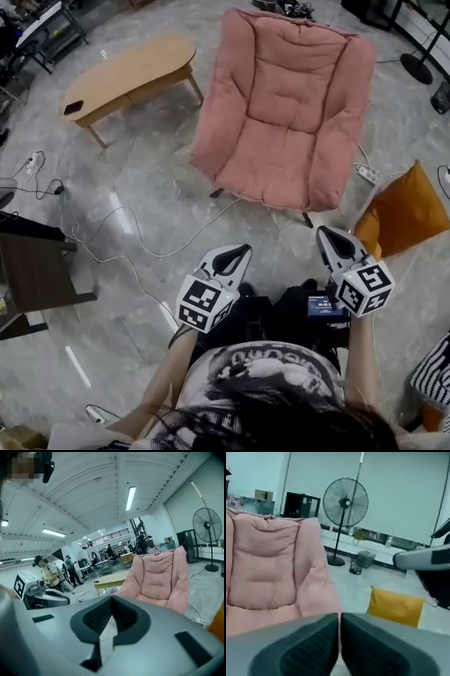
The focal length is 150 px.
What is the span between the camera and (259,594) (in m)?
0.761

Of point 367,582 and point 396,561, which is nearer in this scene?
point 396,561

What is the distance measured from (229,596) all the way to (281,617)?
0.277 metres

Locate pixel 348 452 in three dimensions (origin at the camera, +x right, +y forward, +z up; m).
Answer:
(0.227, 2.664, 2.276)

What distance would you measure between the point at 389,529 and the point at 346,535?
0.876 m

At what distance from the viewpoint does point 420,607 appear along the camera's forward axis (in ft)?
3.249

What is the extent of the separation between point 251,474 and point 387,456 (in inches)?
129.81

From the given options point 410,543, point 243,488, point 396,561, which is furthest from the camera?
point 243,488

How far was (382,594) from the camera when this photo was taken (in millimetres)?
1069

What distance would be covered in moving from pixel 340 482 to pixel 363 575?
1.523 m

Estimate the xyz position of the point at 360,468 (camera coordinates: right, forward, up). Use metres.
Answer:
(0.451, 2.714, 1.894)

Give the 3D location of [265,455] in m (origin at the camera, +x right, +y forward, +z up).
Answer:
(-1.767, 2.942, 2.551)

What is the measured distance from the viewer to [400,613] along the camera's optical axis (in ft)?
3.245

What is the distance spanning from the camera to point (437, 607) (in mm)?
1859

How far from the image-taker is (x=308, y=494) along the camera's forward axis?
3168 millimetres

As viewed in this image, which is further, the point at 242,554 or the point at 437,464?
the point at 437,464

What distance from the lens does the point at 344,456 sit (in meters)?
2.713

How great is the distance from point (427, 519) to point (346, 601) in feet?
7.409

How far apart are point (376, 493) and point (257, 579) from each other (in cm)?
275.0

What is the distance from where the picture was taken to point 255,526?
30.46 inches

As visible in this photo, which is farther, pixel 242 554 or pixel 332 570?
pixel 332 570

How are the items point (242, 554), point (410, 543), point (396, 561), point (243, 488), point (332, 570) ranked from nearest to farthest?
1. point (396, 561)
2. point (242, 554)
3. point (332, 570)
4. point (410, 543)
5. point (243, 488)

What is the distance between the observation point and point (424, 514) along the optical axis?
263.6 cm
